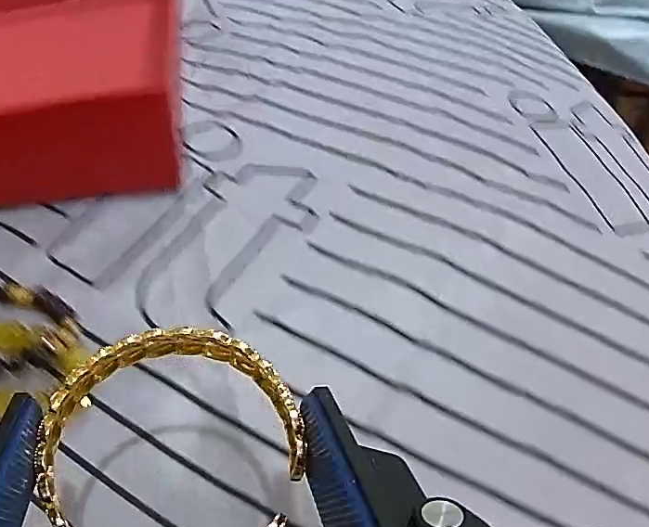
Operator: How far away from the viewer does the spot at (545, 515) sit? [metres]
Robot: 0.155 m.
Operator: If I'm looking through this camera, how far away is the spot at (458, 275)? [metres]
Robot: 0.214 m.
Operator: Who's closer to the camera, the spot at (189, 254) or the spot at (236, 125)?
Robot: The spot at (189, 254).
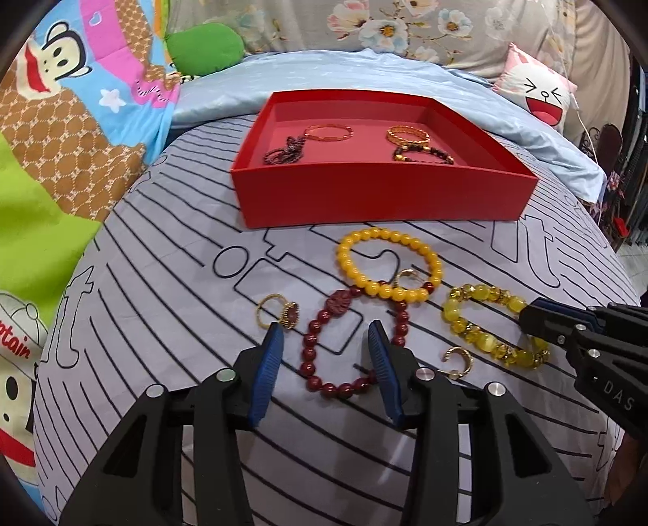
Operator: How far away from the viewer does the shallow red cardboard box at (381, 198) sit? [metres]
Robot: 0.158 m.
Operator: If I'm looking through this camera, how far away is the spot at (382, 304)? [metres]
Robot: 0.138 m.
Operator: Who's closer to the camera, the spot at (414, 314) or the spot at (170, 136)?
Robot: The spot at (414, 314).
